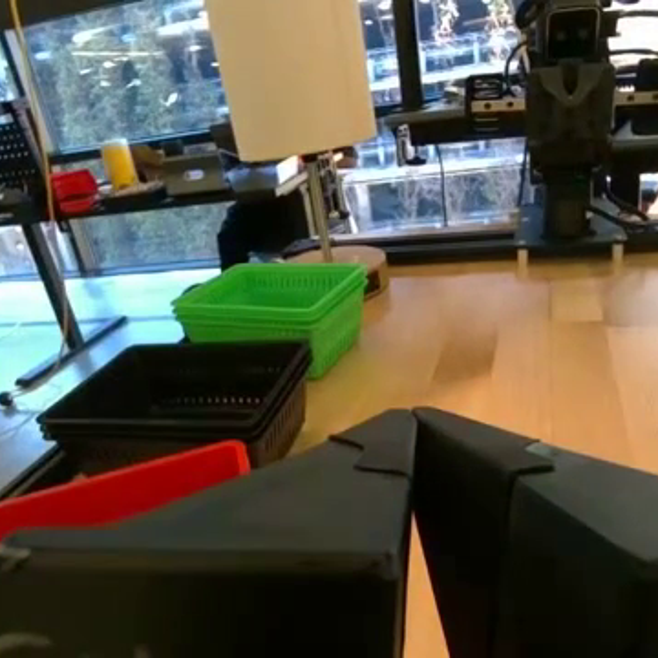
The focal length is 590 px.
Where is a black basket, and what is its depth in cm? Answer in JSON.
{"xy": [176, 399], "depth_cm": 46.6}
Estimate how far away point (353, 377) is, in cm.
51.5
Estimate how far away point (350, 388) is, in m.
0.498
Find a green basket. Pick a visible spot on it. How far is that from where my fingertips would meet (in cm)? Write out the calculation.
Where the fingertips would meet: at (412, 438), depth ≈ 11.0 cm
Green basket: at (273, 309), depth ≈ 48.3 cm
Ahead = object depth − fingertip depth = 48.3 − 11.0 = 37.3 cm
Right of the fingertips ≈ -7.9 cm
Down from the fingertips ≈ -3.9 cm
Distance = √(ahead² + right² + down²) = √(37.3² + (-7.9)² + (-3.9)²) = 38.3 cm
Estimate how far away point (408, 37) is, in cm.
125.3
